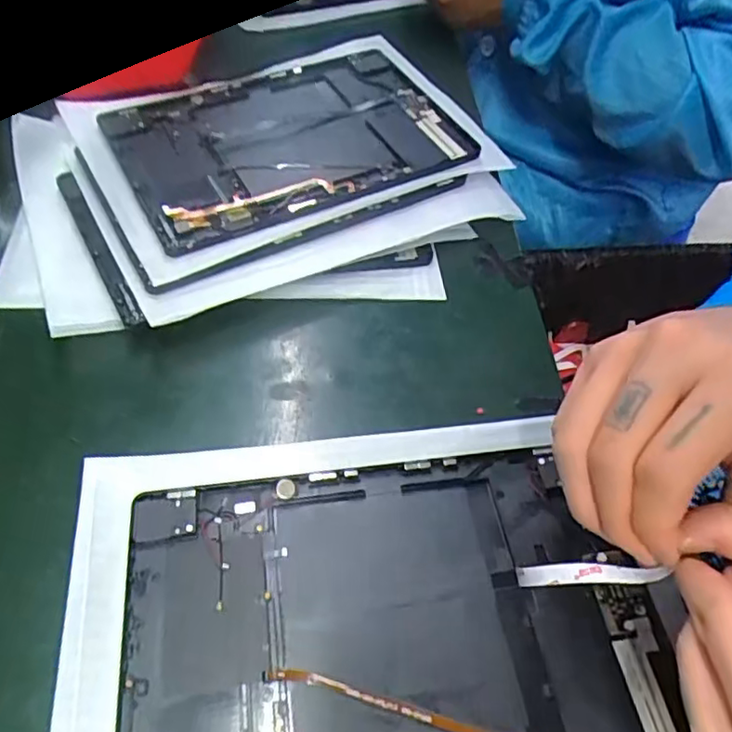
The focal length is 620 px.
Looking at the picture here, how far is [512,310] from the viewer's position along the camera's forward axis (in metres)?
0.40

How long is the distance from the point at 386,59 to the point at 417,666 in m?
0.45

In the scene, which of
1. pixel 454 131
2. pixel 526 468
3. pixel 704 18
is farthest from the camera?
pixel 704 18

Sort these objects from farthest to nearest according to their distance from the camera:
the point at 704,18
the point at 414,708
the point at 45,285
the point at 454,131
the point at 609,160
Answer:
the point at 609,160 > the point at 704,18 > the point at 454,131 > the point at 45,285 > the point at 414,708

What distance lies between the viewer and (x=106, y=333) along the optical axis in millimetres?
352

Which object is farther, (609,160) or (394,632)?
(609,160)

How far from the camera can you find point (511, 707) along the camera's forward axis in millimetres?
261

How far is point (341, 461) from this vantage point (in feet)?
1.05

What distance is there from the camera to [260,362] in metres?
0.36

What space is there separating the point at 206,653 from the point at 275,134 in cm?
33.8

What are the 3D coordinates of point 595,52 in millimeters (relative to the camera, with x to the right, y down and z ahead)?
(204, -278, 550)

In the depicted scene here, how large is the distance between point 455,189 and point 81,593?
0.34 metres

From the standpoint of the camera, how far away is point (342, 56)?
0.49 meters

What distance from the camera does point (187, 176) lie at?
41.4cm

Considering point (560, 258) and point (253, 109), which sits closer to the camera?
point (253, 109)

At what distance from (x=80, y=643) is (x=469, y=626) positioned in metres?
0.17

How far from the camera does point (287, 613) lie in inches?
11.01

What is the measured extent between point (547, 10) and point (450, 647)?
545mm

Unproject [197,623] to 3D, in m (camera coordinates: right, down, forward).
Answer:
(-0.075, 0.115, 0.276)

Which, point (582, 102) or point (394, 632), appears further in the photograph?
point (582, 102)

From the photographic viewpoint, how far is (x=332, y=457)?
323mm

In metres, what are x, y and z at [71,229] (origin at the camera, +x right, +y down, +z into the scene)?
(-0.191, -0.088, 0.401)

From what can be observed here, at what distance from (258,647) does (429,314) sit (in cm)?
21.6
